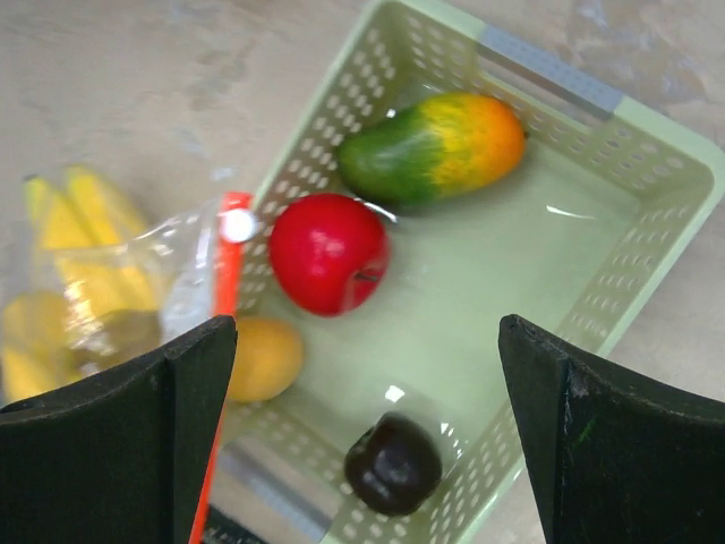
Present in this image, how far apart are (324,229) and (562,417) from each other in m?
0.187

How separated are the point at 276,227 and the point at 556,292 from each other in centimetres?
19.2

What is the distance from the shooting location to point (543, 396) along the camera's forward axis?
112 mm

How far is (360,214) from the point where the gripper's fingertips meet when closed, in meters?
0.135

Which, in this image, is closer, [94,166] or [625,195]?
[625,195]

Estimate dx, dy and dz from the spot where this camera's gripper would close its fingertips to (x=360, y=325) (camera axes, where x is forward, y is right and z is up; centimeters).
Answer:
(18.2, -0.6, -2.0)

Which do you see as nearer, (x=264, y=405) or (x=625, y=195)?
(x=625, y=195)

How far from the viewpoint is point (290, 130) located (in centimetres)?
34.7

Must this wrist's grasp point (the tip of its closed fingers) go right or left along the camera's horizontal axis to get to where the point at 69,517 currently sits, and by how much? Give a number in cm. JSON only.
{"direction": "left", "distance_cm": 4.7}

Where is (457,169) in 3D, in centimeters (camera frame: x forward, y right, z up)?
(26.8, 5.2, 6.5)

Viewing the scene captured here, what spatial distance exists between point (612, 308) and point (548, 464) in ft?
0.518

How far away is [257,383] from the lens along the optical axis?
0.974 ft

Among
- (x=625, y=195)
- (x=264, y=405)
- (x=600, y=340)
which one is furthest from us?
(x=264, y=405)

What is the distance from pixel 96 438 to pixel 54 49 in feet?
1.517

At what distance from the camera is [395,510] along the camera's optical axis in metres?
0.277

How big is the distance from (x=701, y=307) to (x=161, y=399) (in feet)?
1.056

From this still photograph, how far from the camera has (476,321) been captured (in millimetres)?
314

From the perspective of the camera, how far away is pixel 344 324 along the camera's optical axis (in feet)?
1.095

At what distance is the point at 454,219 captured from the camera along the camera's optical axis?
317 mm

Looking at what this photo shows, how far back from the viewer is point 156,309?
0.258 metres

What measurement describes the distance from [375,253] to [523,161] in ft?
0.413

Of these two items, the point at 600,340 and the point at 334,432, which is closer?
the point at 600,340

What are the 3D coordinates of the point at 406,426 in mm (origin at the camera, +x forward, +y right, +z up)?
(288, 23, -96)

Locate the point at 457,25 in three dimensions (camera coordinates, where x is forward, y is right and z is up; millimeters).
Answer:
(236, 47, 135)

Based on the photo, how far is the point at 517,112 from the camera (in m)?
0.279

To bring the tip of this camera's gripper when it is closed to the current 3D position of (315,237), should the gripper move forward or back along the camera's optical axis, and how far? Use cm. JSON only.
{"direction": "forward", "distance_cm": 11.4}

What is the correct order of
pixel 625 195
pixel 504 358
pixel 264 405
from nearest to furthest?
pixel 504 358 → pixel 625 195 → pixel 264 405
